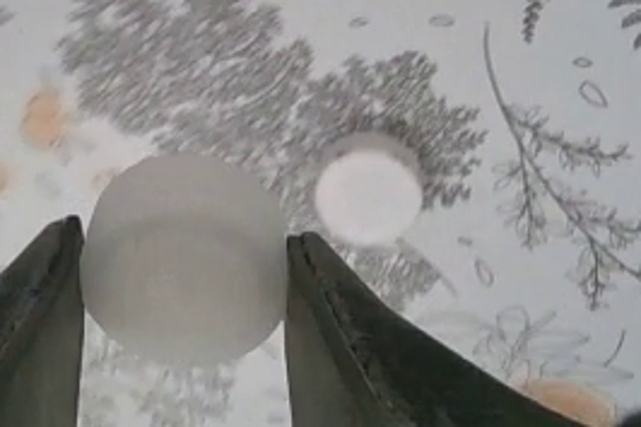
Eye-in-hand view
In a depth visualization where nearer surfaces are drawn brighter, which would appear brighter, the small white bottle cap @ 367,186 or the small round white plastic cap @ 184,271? The small round white plastic cap
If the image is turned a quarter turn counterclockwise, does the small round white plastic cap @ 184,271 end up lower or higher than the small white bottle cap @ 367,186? Lower
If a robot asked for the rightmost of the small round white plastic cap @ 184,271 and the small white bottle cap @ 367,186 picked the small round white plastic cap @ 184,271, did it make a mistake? Yes
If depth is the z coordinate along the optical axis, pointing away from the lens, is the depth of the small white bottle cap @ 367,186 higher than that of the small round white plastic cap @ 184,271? Yes
